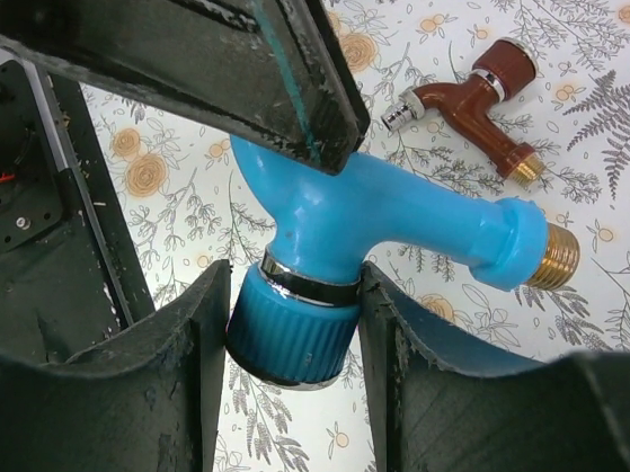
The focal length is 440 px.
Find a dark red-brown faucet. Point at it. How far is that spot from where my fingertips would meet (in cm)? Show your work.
Where the fingertips would meet: at (293, 272), depth ≈ 14.9 cm
Dark red-brown faucet: at (471, 106), depth ≈ 30.5 cm
Forward = object depth - fingertip depth = 30.5 - 14.9 = 15.6 cm
Right of the fingertips ≈ 12.1 cm
Down from the fingertips ≈ -9.6 cm
Total distance = √(forward² + right² + down²) = √(15.6² + 12.1² + (-9.6)²) = 22.0 cm
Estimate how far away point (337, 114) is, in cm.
9.6
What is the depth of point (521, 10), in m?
0.34
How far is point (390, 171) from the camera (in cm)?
12.7
